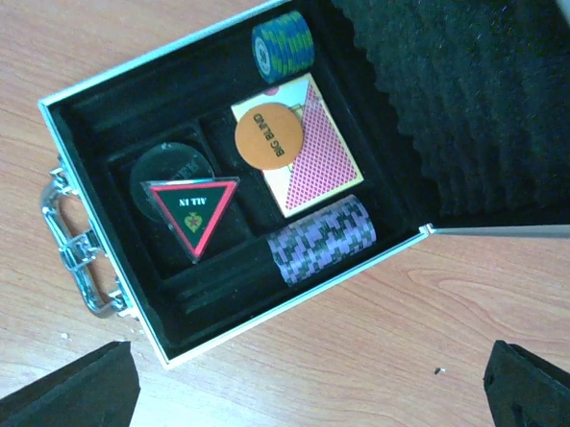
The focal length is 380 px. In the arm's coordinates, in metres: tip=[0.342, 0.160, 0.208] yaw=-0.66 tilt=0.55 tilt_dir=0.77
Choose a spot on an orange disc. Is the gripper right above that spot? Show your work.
Orange disc: at (270, 131)
Spot straight below the gripper: (292, 302)
Gap right in the image ≈ -0.018 m
Gap up in the image ≈ 0.121 m
Image right, in the arm's axes = (cos(yaw), sin(yaw)) = (cos(-0.66), sin(-0.66)) = (0.790, -0.613)
Image up, in the arm's axes = (-sin(yaw), cos(yaw)) = (0.613, 0.790)
Move = gap right * image right + gap up * image up = -0.018 * (0.790, -0.613) + 0.121 * (0.613, 0.790) = (0.060, 0.107) m
Goal = tip + move = (0.342, 0.160) + (0.060, 0.107) = (0.402, 0.267) m
Distance to move = sqrt(0.060^2 + 0.107^2) = 0.123 m
Lined up (within 0.02 m)? 0.123 >= 0.02, so no
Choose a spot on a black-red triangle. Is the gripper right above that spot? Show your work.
Black-red triangle: at (193, 205)
Spot straight below the gripper: (292, 302)
Gap right in the image ≈ -0.073 m
Gap up in the image ≈ 0.068 m
Image right, in the arm's axes = (cos(yaw), sin(yaw)) = (cos(-0.66), sin(-0.66)) = (0.790, -0.613)
Image up, in the arm's axes = (-sin(yaw), cos(yaw)) = (0.613, 0.790)
Move = gap right * image right + gap up * image up = -0.073 * (0.790, -0.613) + 0.068 * (0.613, 0.790) = (-0.016, 0.098) m
Goal = tip + move = (0.342, 0.160) + (-0.016, 0.098) = (0.326, 0.258) m
Distance to move = sqrt((-0.016)^2 + 0.098^2) = 0.099 m
Lined up (within 0.02 m)? 0.099 >= 0.02, so no
